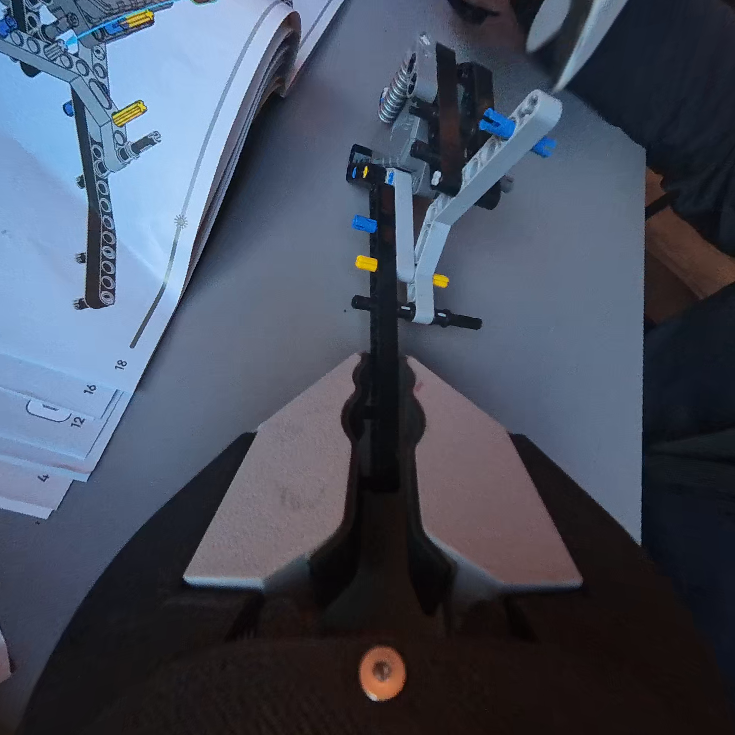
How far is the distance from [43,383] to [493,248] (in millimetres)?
205

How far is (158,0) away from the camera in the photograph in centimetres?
13.2

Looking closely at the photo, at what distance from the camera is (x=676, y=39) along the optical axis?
0.296 metres

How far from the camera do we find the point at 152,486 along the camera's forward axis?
12.1 centimetres

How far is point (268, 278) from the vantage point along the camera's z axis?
16.0 cm

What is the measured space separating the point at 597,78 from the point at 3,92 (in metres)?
0.363

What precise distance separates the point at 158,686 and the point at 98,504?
3.30 inches

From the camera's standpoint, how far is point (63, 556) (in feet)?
0.352

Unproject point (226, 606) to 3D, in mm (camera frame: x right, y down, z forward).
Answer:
(-21, 37, 59)

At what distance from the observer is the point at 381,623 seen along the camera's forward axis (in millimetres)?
132

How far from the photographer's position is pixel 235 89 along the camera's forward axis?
13.3 centimetres

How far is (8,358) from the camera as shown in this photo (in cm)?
11.7

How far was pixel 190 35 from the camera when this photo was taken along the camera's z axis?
0.133m

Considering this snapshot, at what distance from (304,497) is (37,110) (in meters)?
0.144

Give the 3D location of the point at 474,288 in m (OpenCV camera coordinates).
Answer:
(0.056, -0.039, 0.206)

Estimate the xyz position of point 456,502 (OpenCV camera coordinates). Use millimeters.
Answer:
(18, 27, 75)

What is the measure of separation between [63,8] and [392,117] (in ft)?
0.354
